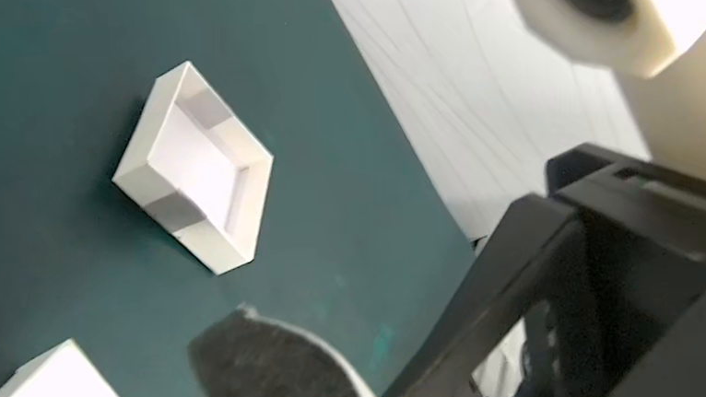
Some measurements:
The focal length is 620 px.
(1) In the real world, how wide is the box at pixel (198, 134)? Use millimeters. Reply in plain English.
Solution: Width-wise, the box at pixel (198, 134) comes in at 81mm.
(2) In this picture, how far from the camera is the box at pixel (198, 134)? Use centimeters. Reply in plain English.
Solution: Relative to the camera, the box at pixel (198, 134) sits at a depth of 35.1cm.
